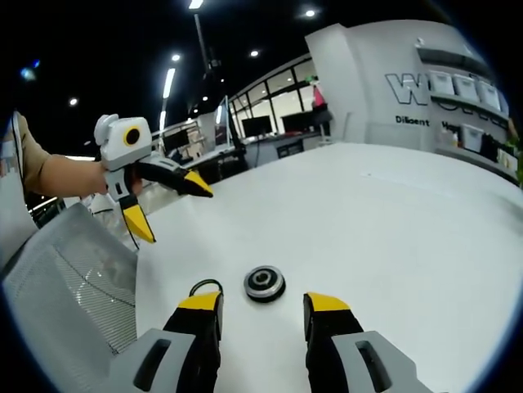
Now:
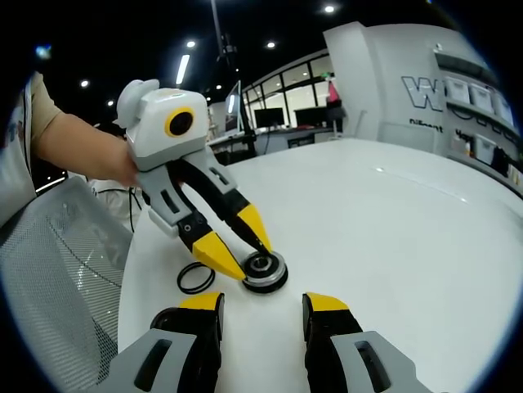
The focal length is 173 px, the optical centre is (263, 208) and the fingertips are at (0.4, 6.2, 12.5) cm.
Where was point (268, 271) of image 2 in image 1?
[268, 284]
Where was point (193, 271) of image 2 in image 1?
[203, 287]
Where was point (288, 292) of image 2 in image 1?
[287, 301]
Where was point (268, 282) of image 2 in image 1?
[269, 293]
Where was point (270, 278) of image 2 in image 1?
[271, 290]
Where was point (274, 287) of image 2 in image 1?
[274, 297]
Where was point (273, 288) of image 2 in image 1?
[273, 298]
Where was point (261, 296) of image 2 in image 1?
[263, 305]
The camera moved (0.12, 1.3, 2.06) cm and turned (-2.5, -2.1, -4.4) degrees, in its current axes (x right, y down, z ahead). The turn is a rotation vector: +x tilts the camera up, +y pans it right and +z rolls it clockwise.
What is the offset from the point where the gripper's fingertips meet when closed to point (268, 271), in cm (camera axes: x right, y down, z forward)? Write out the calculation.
Same point in image 1: (268, 284)
Lens distortion: small
With the camera's turn undone = (268, 284) rotated by (2.5, 2.1, 4.4) degrees = (269, 276)
Disparity in y = 276 - 271 = 5 px, too small to triangulate
Depth ≈ 13.9 cm
Right of the camera ≈ 0.4 cm
Down from the camera ≈ 5.3 cm
Offset = (right, down, depth) - fingertips = (0.4, 5.3, 13.9) - (0.4, 6.2, 12.5) = (0.0, -0.9, 1.4) cm
Would closing now pinch that exact spot? maybe
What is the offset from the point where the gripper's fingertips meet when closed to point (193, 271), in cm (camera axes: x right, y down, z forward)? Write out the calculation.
Same point in image 1: (203, 287)
Lens distortion: too large to triangulate
Depth ≈ 17.7 cm
Right of the camera ≈ -8.0 cm
Down from the camera ≈ 7.2 cm
Offset = (right, down, depth) - fingertips = (-8.0, 7.2, 17.7) - (0.4, 6.2, 12.5) = (-8.4, 1.0, 5.2) cm
Would closing now pinch that exact spot? no
